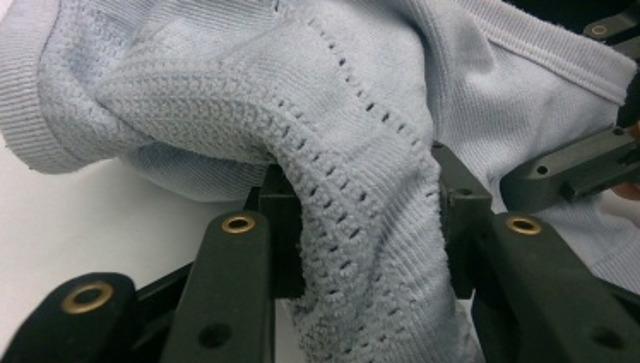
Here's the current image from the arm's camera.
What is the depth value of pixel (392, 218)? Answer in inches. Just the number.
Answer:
3.2
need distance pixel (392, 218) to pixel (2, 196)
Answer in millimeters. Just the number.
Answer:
184
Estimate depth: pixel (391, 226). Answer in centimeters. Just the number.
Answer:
8.1
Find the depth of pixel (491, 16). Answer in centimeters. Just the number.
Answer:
11.6
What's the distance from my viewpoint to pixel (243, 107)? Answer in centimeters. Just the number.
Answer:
8.5
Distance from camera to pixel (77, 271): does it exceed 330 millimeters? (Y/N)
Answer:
N
